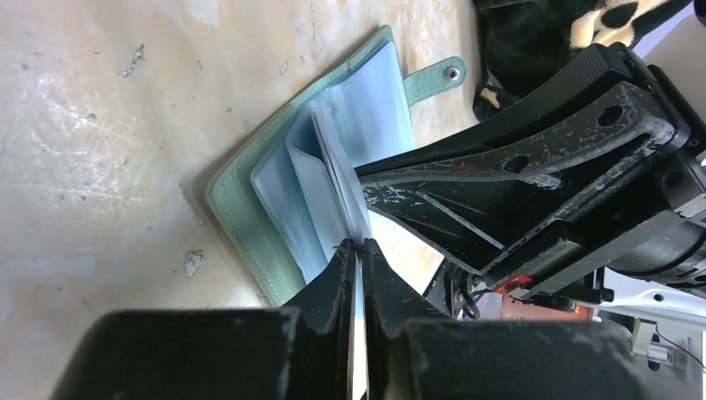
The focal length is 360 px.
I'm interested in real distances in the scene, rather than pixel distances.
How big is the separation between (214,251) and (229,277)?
0.53 inches

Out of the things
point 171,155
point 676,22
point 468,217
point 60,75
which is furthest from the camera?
point 676,22

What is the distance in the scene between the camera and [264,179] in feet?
0.463

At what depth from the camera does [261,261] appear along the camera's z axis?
0.480 ft

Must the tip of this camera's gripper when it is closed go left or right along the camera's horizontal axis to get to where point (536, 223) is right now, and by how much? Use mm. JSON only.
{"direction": "right", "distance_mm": 73}

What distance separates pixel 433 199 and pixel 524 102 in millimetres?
56

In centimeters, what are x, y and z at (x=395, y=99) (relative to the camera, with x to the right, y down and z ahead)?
(2.3, -6.3, 22.5)

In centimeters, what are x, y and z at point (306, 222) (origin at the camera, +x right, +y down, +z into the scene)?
(-2.4, 1.0, 16.6)

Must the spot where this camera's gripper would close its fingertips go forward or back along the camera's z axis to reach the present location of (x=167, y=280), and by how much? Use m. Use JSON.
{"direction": "back", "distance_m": 0.035}

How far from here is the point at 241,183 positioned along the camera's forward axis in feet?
0.440

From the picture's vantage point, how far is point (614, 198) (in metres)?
0.138

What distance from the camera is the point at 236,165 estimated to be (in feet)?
0.431

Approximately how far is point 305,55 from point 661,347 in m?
1.086

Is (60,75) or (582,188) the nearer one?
(60,75)

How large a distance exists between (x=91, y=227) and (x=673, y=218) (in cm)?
17.7

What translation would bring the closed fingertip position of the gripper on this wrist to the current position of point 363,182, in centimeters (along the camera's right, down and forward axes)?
(0.2, -2.8, 2.0)

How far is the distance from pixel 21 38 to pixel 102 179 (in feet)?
0.114

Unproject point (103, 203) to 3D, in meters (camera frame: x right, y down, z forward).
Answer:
(-0.069, 0.001, 0.096)

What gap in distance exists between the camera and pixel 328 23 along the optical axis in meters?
0.173

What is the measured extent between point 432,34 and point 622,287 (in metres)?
0.314

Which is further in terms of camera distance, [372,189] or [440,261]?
[440,261]

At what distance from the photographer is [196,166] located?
119 millimetres

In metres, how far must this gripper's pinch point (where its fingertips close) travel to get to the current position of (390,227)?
0.115

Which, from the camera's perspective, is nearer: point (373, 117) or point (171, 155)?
point (171, 155)

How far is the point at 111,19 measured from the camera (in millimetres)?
93

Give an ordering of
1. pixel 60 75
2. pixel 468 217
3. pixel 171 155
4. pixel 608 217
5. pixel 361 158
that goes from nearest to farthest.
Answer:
1. pixel 60 75
2. pixel 171 155
3. pixel 608 217
4. pixel 468 217
5. pixel 361 158

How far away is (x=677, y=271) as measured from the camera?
0.153 m
